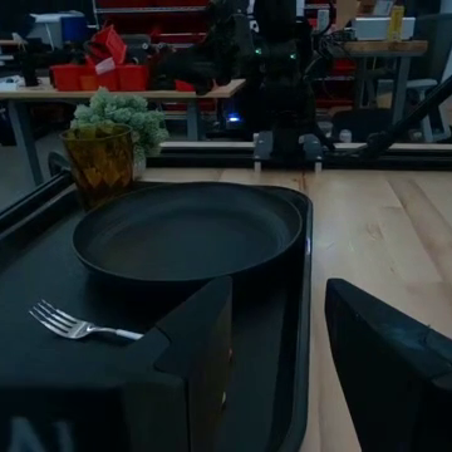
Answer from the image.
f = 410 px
Prompt: Would a move to the left bring the gripper in line with the fork?
Response: yep

Prompt: What forward advance puts the fingertips level with the fork? Reply in plain English.
Response: It's 20.9cm.

